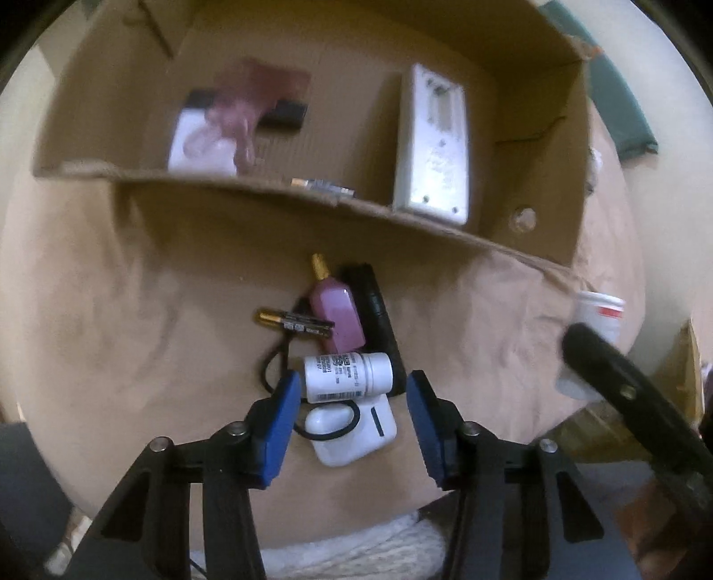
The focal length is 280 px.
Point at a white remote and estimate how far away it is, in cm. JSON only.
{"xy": [432, 167], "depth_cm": 14.8}
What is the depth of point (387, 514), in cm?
18.4
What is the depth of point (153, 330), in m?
0.128
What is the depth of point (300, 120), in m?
0.144
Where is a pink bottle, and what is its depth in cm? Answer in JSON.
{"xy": [330, 296], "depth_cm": 16.1}
